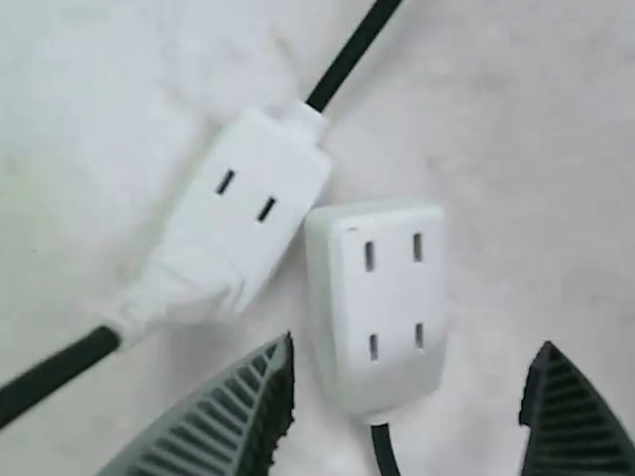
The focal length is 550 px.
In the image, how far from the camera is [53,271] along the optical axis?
16.3 cm

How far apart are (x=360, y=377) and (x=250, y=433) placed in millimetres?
45

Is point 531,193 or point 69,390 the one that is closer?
point 531,193

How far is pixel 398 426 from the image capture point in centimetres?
15.4

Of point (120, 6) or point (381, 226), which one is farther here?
point (120, 6)

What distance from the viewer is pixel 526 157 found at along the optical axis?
14.3cm

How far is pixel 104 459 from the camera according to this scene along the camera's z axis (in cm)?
16.7

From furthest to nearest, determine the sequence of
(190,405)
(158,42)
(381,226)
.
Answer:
(158,42) → (381,226) → (190,405)

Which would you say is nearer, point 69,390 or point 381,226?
point 381,226

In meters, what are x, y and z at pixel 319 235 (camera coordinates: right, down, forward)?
(0.001, -0.001, 0.131)

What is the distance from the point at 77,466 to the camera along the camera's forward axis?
168 mm

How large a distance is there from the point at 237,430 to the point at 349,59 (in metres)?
0.095

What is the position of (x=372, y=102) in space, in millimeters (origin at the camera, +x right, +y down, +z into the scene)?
(15, -36, 147)

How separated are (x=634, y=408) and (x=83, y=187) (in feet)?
0.534

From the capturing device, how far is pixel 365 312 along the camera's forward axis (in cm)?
13.2

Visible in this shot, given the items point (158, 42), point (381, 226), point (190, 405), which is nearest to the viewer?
point (190, 405)

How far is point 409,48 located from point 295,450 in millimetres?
116

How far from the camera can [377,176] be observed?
14.9 centimetres

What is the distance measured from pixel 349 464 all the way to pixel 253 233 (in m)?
0.073

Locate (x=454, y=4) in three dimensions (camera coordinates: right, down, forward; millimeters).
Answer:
(35, -59, 142)

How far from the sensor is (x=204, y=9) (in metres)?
0.151

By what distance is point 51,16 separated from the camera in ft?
0.515

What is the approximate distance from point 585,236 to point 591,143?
0.078 ft
